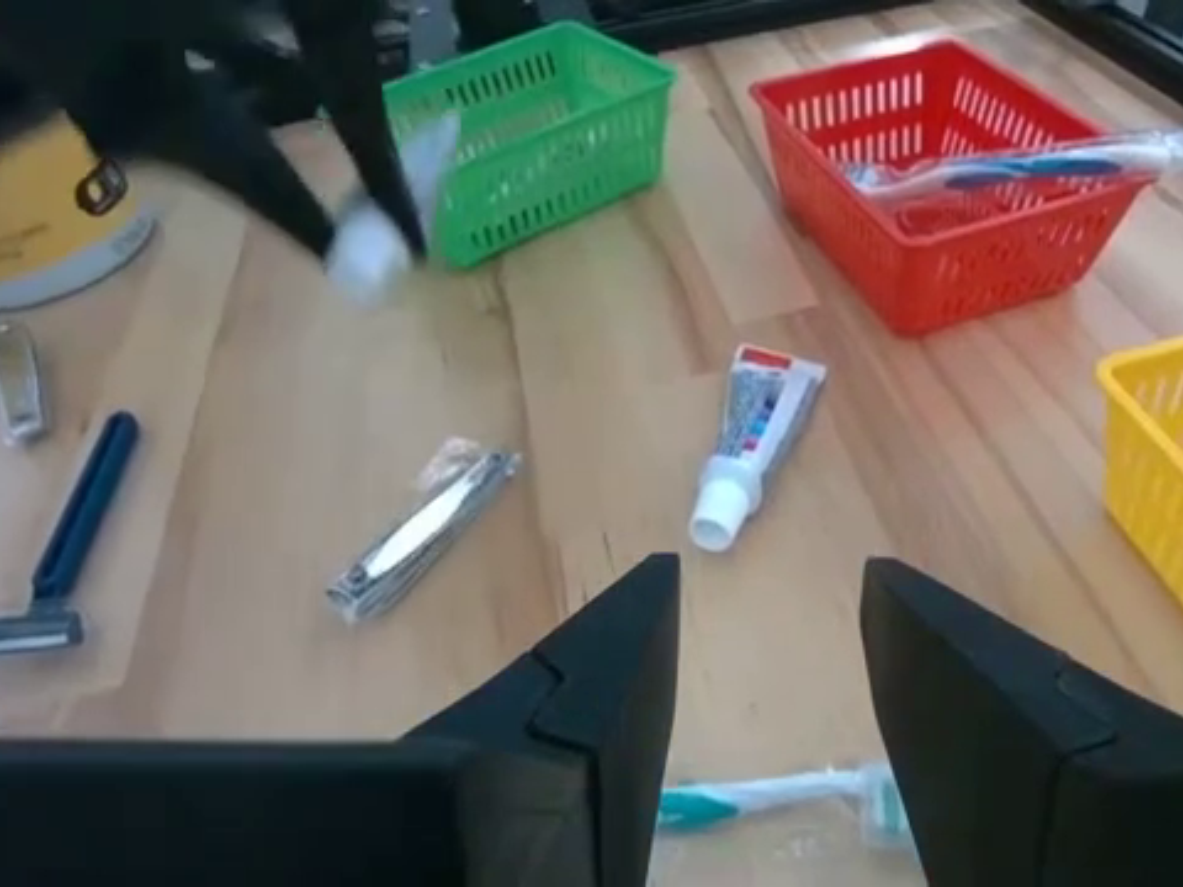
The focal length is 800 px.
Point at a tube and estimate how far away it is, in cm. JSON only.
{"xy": [775, 380], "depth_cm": 30.5}
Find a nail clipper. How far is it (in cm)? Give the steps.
Position in the image: (375, 582)
Edges: (341, 614), (511, 454)
Size in pixels = sqrt((511 - 341)^2 + (614 - 454)^2) = 233 px
Physical size ≈ 8.0 cm
Depth = focal length * physical size / size in pixels = 800 * 8.0 / 233 = 27.5 cm
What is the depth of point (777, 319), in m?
0.348
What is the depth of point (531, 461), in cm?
30.3
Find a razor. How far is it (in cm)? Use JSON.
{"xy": [40, 629], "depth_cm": 25.2}
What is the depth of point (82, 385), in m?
0.357
